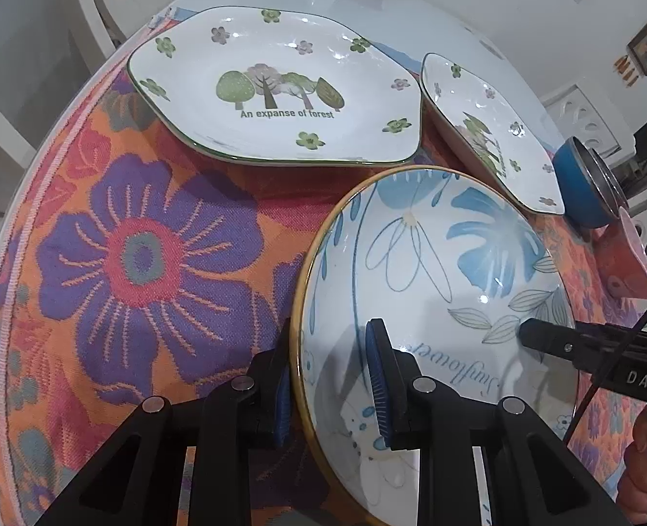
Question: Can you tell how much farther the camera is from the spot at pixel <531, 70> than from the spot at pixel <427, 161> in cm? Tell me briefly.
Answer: The spot at pixel <531, 70> is farther by 51.6 cm.

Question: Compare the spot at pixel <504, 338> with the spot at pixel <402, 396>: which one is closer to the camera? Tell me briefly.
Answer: the spot at pixel <402, 396>

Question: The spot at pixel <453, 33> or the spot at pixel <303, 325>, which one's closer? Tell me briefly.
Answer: The spot at pixel <303, 325>, by the look of it.

